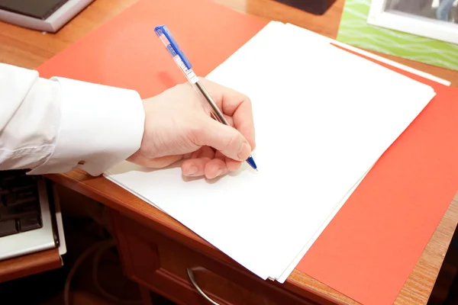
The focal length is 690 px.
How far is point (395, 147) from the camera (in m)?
0.644
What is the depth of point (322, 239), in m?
0.577
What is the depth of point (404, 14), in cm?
71.6
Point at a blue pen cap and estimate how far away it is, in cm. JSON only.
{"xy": [171, 44], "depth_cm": 64.2}
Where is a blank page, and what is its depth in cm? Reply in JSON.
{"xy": [291, 148], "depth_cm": 63.9}
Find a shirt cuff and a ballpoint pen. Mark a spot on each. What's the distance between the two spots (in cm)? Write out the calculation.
Shirt cuff: at (94, 128), depth ≈ 60.7 cm
Ballpoint pen: at (192, 75), depth ≈ 63.3 cm
Offset in the image plane ≈ 9.8 cm
Depth offset = 63.3 − 60.7 = 2.6 cm
Total distance = √(offset in the image plane² + depth offset²) = √(9.8² + 2.6²) = 10.1 cm
